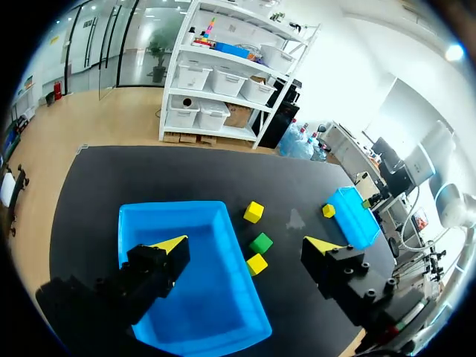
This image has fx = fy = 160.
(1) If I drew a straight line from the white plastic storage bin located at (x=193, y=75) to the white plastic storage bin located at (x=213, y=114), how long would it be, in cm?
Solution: 43.6 centimeters
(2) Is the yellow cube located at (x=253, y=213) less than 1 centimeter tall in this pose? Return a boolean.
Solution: false
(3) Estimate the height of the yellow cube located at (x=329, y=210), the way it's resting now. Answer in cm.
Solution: 2.9 centimeters
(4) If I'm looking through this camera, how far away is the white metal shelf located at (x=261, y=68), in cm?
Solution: 113.9 centimeters
